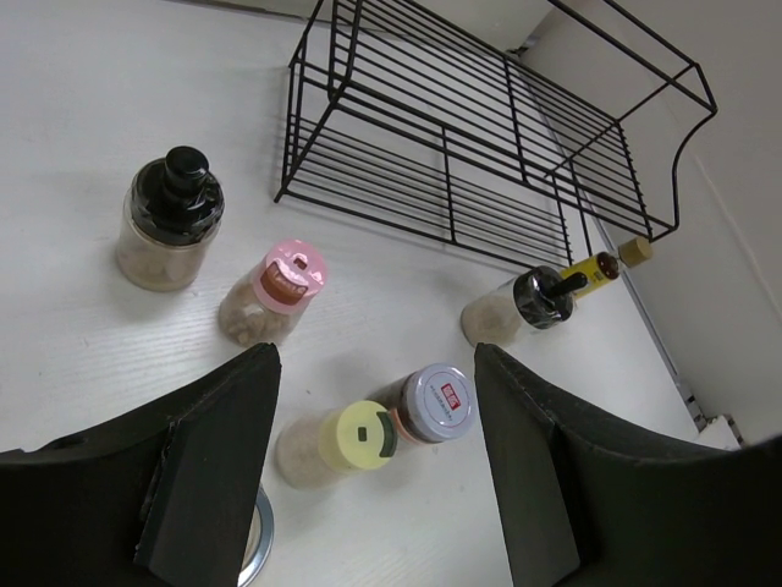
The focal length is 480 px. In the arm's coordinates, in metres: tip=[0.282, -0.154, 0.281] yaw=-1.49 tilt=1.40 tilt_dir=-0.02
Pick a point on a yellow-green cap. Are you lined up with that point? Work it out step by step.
Yellow-green cap: at (357, 440)
Where the gripper would land if it went straight down: (208, 468)
Offset right in the image ≈ 0.076 m
Offset up in the image ≈ 0.010 m
Image right, in the arm's axes = (cos(yaw), sin(yaw)) = (cos(-1.49), sin(-1.49)) = (0.081, -0.997)
Image up, in the arm's axes = (-sin(yaw), cos(yaw)) = (0.997, 0.081)
Move = offset right · image right + offset up · image up = 0.076 · (0.081, -0.997) + 0.010 · (0.997, 0.081) = (0.016, -0.075) m
New position = tip + move = (0.282, -0.154) + (0.016, -0.075) = (0.298, -0.229) m
Length of the move = √(0.016² + (-0.075)²) = 0.077 m
Lined up (within 0.02 m)? 0.077 ≥ 0.02, so no
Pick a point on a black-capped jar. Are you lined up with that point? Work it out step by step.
Black-capped jar: at (175, 204)
Where the gripper would land if it went straight down: (208, 468)
Offset right in the image ≈ -0.067 m
Offset up in the image ≈ 0.144 m
Image right, in the arm's axes = (cos(yaw), sin(yaw)) = (cos(-1.49), sin(-1.49)) = (0.081, -0.997)
Image up, in the arm's axes = (-sin(yaw), cos(yaw)) = (0.997, 0.081)
Move = offset right · image right + offset up · image up = -0.067 · (0.081, -0.997) + 0.144 · (0.997, 0.081) = (0.138, 0.078) m
New position = tip + move = (0.282, -0.154) + (0.138, 0.078) = (0.420, -0.076) m
Length of the move = √(0.138² + 0.078²) = 0.159 m
Lined up (within 0.02 m)? 0.159 ≥ 0.02, so no
